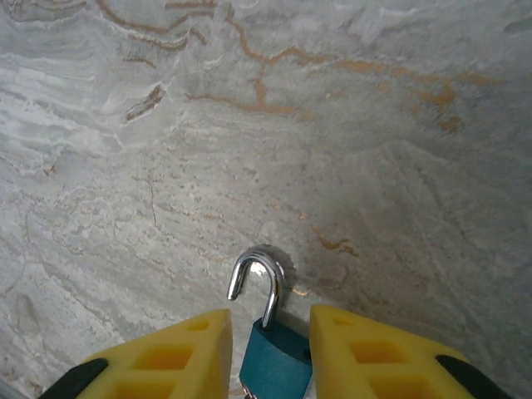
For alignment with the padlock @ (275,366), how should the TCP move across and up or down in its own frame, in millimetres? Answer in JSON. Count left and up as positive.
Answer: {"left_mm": -2, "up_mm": -21}
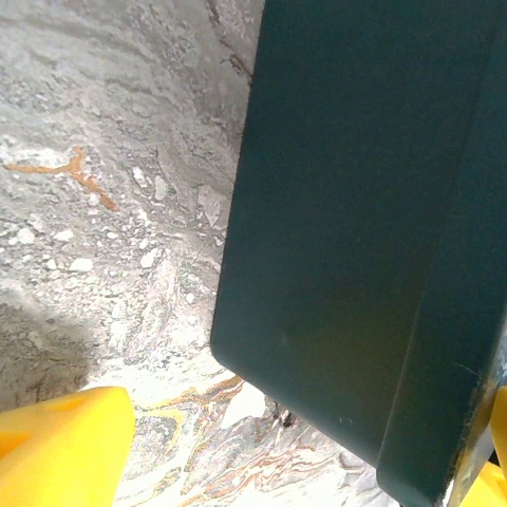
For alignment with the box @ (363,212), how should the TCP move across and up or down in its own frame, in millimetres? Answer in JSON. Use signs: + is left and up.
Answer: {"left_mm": -10, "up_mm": 44}
